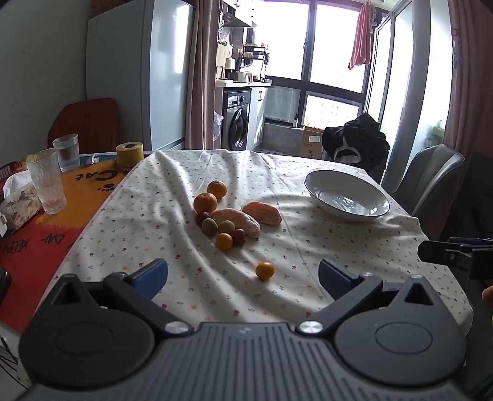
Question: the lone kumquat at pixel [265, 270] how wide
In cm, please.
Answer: 2.6

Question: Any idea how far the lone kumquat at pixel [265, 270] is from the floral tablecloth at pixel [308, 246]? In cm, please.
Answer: 10.8

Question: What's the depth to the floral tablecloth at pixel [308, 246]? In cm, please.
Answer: 36.7

